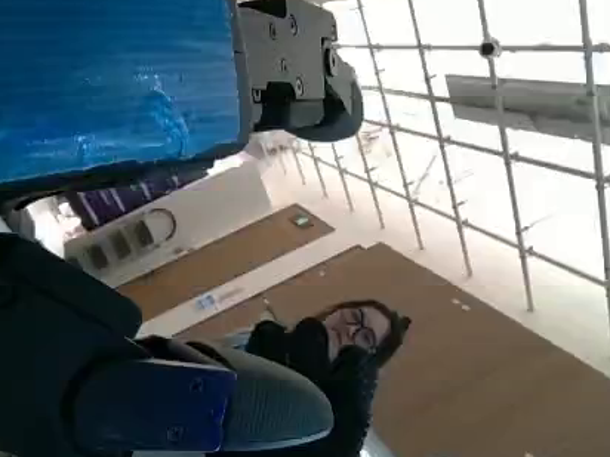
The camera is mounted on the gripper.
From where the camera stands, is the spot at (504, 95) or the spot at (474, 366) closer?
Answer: spot at (474, 366)
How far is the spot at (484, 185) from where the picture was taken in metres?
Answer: 3.60
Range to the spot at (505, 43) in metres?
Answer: 3.05
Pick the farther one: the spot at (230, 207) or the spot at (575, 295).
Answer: spot at (230, 207)
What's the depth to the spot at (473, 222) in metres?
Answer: 3.78
